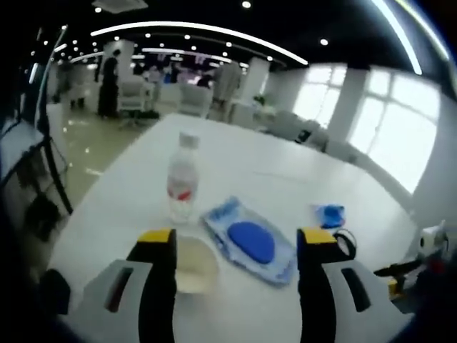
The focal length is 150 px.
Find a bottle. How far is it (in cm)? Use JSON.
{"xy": [183, 171], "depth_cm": 21.8}
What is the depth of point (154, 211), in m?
0.270
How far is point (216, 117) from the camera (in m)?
2.703
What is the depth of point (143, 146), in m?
0.467
